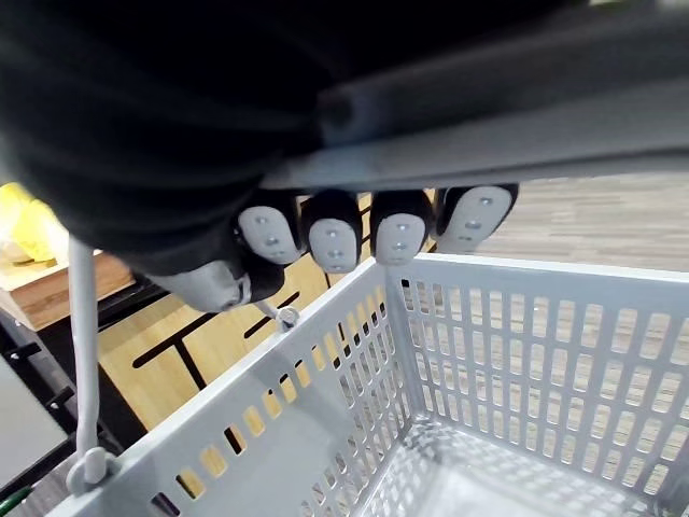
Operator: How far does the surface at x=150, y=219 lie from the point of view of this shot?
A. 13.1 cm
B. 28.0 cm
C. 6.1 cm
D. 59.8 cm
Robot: C. 6.1 cm
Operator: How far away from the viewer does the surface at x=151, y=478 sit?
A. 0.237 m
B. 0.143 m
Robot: B. 0.143 m
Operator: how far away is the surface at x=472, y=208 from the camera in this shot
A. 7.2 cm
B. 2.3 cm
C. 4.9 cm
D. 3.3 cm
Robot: A. 7.2 cm
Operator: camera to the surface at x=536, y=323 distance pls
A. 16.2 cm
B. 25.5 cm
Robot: B. 25.5 cm
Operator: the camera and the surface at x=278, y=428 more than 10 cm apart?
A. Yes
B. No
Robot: A. Yes
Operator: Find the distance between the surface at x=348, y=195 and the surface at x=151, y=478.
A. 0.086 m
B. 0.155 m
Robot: B. 0.155 m
